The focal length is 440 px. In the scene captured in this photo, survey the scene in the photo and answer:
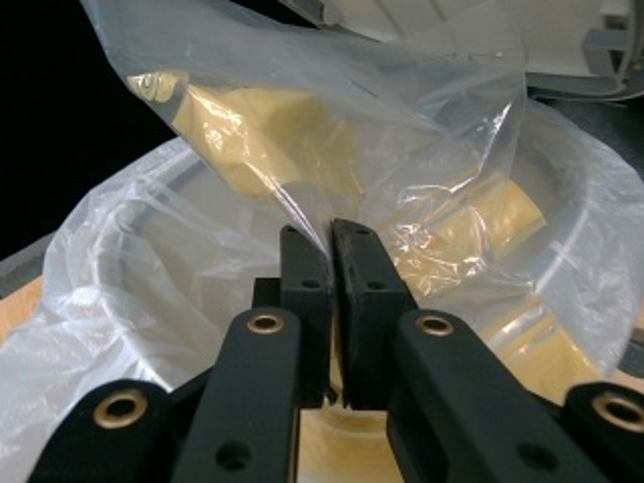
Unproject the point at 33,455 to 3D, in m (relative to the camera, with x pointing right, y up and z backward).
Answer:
(-0.092, -0.068, -0.131)

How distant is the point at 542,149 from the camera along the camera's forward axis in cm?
20.4

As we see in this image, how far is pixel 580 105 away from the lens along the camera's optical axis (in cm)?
168.6

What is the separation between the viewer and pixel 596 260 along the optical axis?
157 millimetres

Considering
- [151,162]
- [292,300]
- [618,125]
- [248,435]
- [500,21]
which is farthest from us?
[618,125]

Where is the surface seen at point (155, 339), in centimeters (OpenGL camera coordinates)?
(-6.2, -3.6, -15.8)

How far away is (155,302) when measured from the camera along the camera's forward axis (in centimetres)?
20.3

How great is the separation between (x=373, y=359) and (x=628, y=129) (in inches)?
71.99

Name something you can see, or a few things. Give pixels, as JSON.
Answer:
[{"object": "bag", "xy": [427, 151]}]

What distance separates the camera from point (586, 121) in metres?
1.611

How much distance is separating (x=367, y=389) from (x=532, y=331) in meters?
0.064

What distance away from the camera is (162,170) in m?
0.227

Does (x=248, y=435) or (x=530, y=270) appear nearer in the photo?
(x=248, y=435)

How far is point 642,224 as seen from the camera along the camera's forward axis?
0.168 metres

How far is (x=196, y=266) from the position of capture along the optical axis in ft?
0.782

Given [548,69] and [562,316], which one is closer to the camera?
[562,316]

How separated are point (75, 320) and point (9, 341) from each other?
0.095 feet
